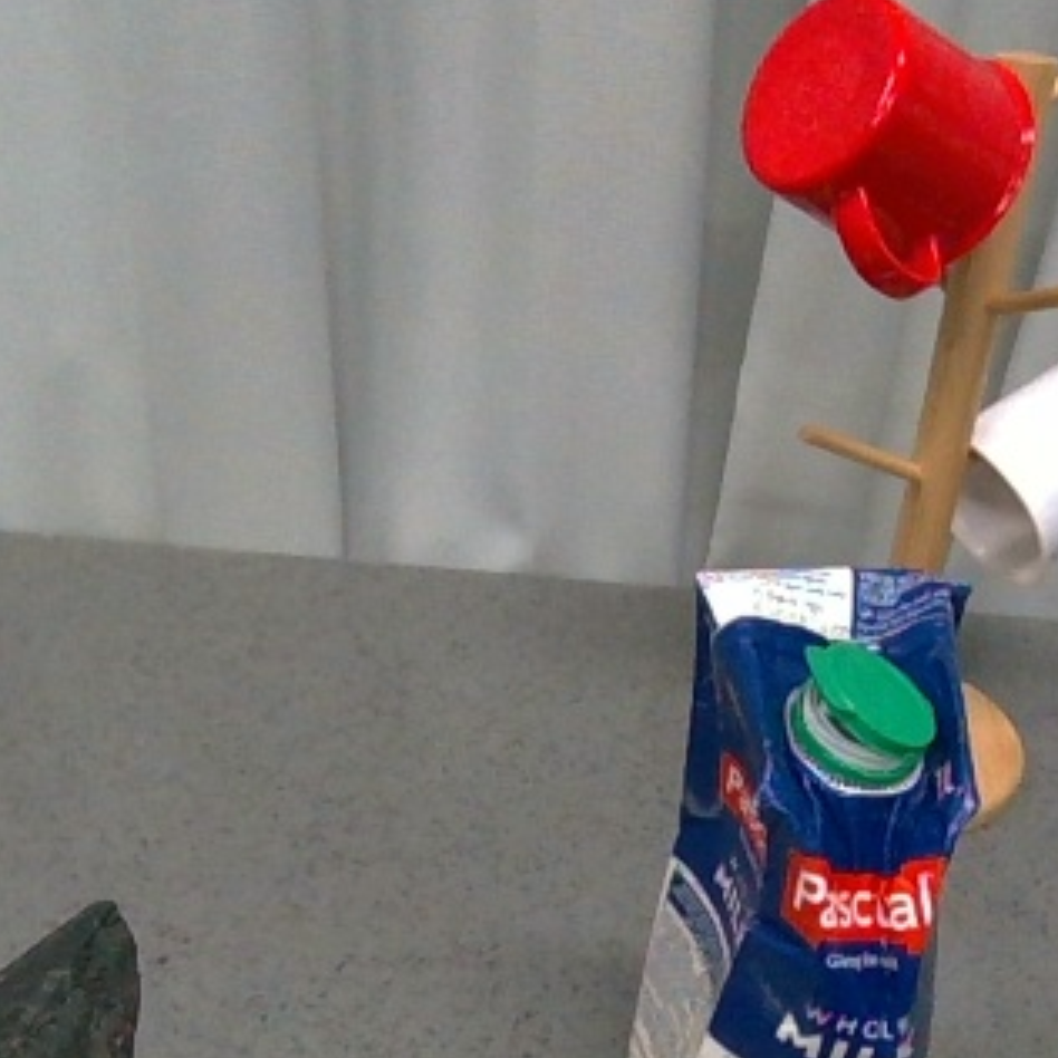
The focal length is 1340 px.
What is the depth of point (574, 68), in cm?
58.7
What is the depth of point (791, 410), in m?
0.656
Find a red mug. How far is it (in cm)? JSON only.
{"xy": [878, 128], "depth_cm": 39.8}
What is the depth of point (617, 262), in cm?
63.0
